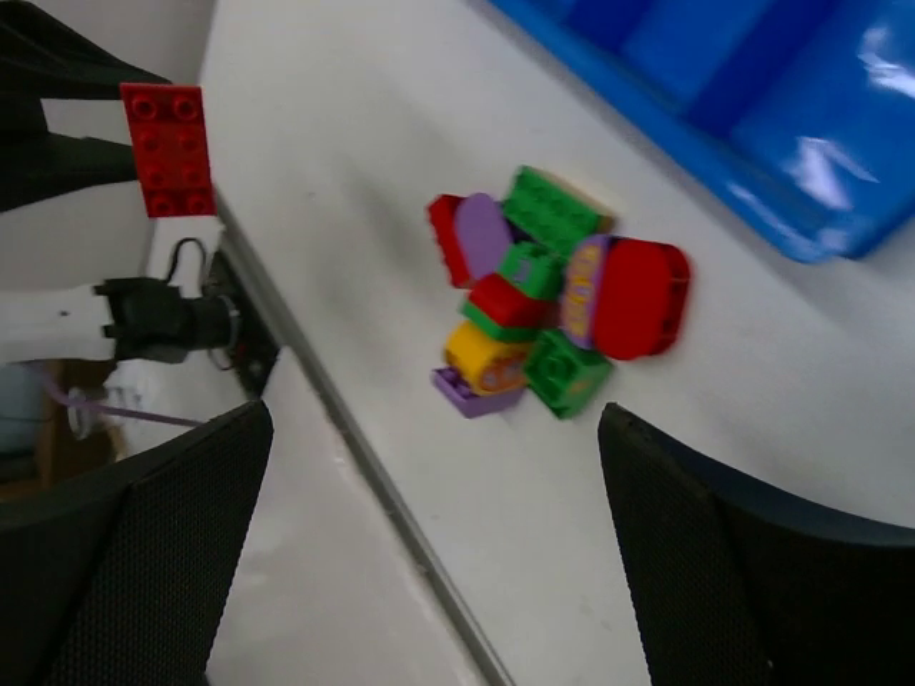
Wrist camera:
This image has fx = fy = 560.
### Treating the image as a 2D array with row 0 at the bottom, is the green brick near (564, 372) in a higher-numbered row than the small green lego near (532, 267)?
No.

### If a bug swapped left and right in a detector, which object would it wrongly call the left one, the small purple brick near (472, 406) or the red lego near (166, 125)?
The small purple brick.

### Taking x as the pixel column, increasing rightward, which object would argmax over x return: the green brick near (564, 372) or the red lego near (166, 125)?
The green brick.

